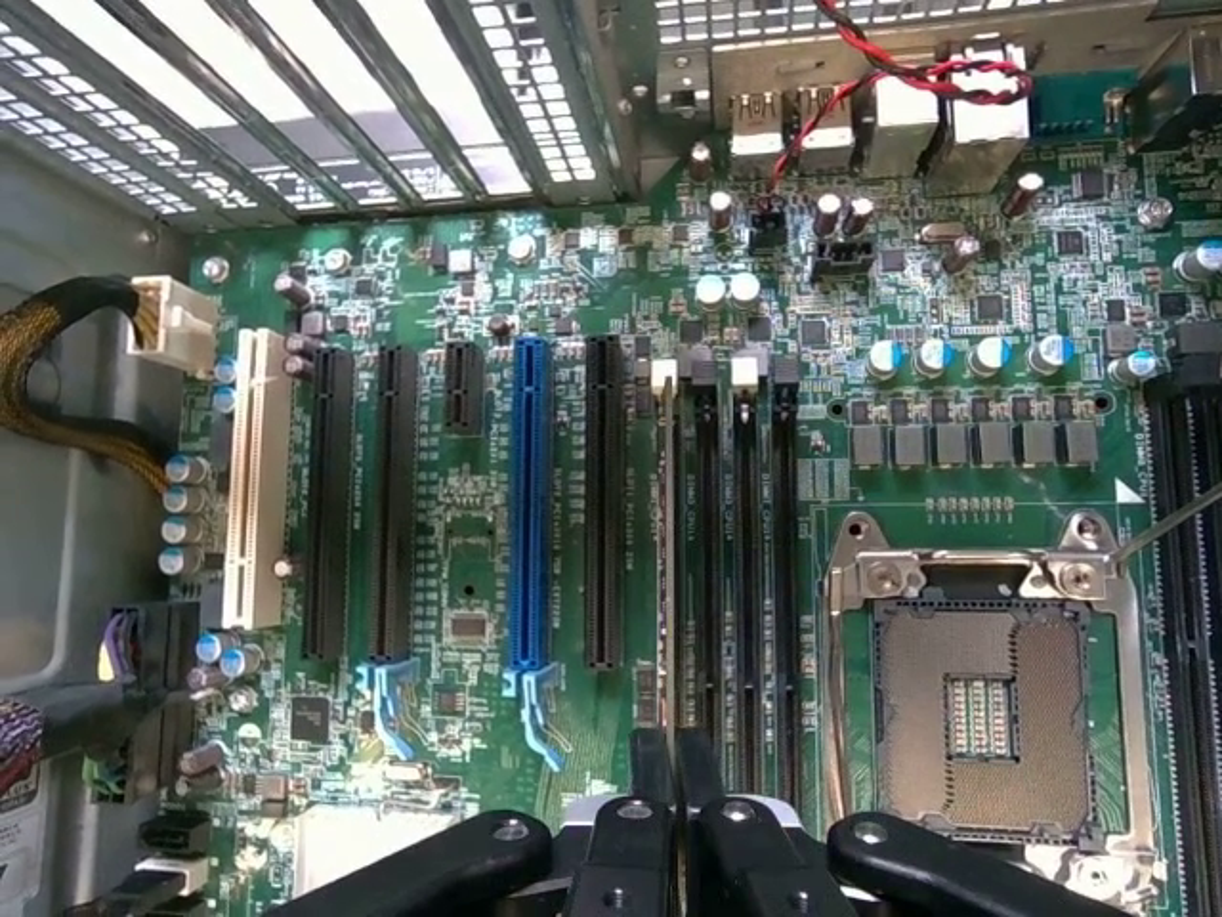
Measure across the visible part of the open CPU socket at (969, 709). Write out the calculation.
True size ≈ 7.5 cm
Opposite edges: (829, 712), (1142, 707)
Size in the image = √((1142 − 829)² + (712 − 707)²) = 313 px
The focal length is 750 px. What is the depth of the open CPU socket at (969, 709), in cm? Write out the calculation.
Distance = focal length × true size ÷ size in the image = 750 × 7.5 ÷ 313 = 18.0 cm
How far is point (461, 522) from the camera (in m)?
0.218
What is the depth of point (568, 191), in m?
0.216
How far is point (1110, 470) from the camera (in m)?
0.190
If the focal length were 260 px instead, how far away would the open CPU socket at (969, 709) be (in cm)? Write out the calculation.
Distance = focal length × true size ÷ size in the image = 260 × 7.5 ÷ 313 = 6.2 cm
